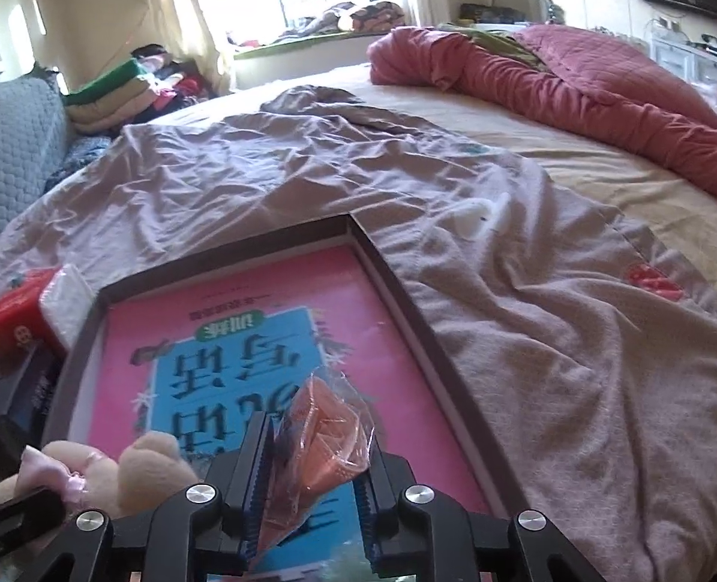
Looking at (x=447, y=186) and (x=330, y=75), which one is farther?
(x=330, y=75)

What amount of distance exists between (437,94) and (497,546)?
0.979 metres

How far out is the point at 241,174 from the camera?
1.646 ft

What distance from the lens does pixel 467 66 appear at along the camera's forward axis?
2.536ft

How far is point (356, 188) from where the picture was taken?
0.409m

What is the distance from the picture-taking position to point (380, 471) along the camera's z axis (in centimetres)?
8.5

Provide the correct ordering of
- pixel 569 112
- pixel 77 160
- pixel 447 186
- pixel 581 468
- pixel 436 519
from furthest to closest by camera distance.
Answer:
pixel 77 160 > pixel 569 112 > pixel 447 186 > pixel 581 468 > pixel 436 519

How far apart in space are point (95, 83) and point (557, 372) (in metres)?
2.081

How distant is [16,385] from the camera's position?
5.65 inches

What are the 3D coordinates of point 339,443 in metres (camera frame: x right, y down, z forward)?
(-0.005, 0.041, 0.093)

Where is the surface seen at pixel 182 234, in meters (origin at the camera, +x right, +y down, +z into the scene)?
(-0.195, -0.068, 0.380)

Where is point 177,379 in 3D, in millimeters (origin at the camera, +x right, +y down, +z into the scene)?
(-114, 55, 210)

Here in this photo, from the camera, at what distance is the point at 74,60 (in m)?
1.667

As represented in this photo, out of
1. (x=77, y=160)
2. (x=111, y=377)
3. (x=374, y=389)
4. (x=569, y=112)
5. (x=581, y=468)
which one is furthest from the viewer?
(x=77, y=160)

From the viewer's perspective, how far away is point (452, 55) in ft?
2.588

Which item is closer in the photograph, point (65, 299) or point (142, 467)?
point (142, 467)

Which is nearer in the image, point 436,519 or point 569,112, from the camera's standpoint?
point 436,519

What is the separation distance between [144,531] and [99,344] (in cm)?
23.3

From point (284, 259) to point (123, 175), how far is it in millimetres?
500

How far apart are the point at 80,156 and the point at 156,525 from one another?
62.87 inches

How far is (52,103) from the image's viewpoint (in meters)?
1.110

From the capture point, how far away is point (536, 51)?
0.757 metres

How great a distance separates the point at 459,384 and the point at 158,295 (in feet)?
0.799
